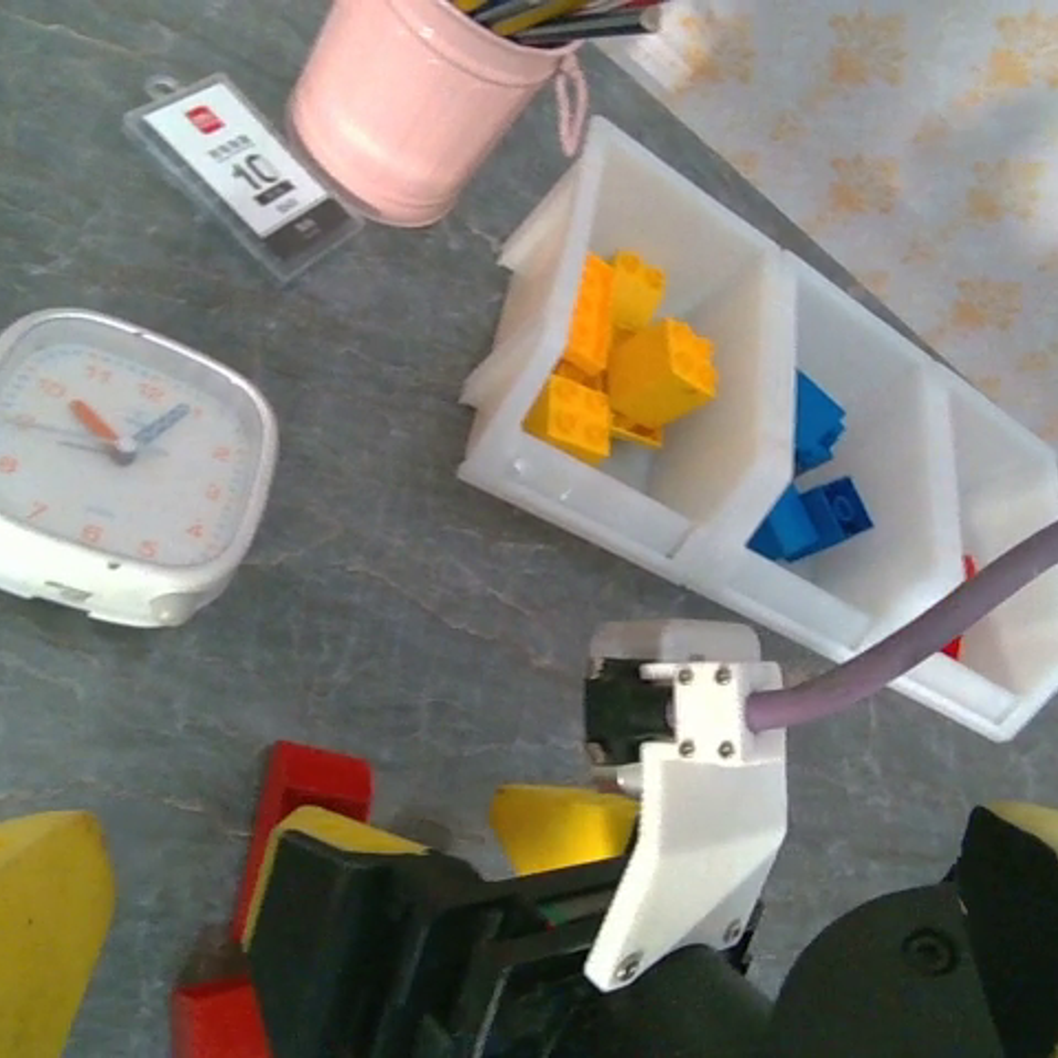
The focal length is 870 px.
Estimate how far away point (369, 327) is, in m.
0.386
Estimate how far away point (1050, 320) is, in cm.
65.8
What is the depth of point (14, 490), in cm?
25.2
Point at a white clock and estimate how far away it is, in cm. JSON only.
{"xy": [100, 468], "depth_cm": 26.9}
